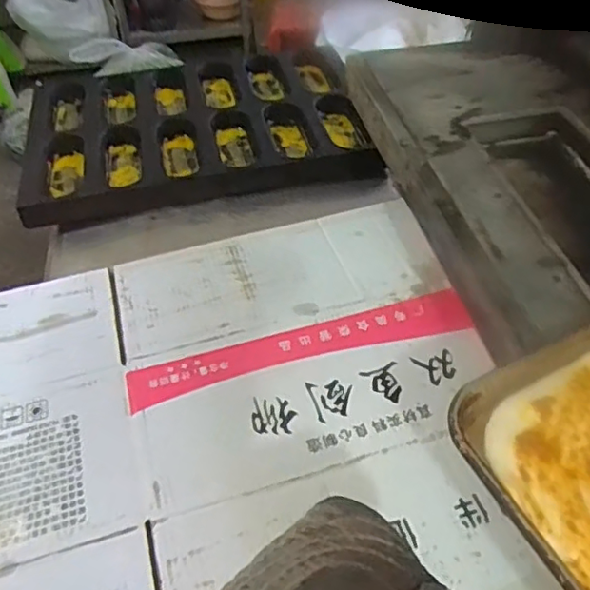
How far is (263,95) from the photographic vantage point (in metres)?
1.195

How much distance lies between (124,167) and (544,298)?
2.489 ft

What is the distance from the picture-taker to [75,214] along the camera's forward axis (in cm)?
93.3

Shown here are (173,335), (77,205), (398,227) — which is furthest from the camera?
(77,205)

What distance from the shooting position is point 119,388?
2.070ft

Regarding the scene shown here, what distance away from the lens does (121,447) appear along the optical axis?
0.580 meters

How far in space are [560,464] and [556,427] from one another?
0.026 meters

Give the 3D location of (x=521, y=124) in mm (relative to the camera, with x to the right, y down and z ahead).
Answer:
(275, -207, 729)

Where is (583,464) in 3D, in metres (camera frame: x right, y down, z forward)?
(0.188, 0.110, 0.391)

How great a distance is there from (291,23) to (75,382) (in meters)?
1.479

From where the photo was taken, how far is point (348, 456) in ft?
1.857

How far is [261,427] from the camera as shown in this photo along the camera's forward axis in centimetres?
59.0

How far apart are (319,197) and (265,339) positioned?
376mm

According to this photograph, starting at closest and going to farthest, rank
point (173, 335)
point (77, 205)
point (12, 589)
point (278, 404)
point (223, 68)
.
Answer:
point (12, 589)
point (278, 404)
point (173, 335)
point (77, 205)
point (223, 68)

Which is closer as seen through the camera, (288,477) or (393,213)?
(288,477)

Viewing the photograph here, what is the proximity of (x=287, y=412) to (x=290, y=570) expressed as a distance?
11.82 inches

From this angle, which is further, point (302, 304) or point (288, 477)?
point (302, 304)

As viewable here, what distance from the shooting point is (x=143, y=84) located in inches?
48.67

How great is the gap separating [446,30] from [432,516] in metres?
1.286

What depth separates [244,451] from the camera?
0.574 meters

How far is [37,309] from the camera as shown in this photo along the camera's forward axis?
73.0cm

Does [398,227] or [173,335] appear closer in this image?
[173,335]

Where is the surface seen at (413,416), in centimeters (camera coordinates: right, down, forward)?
(11.6, 11.9, 59.1)
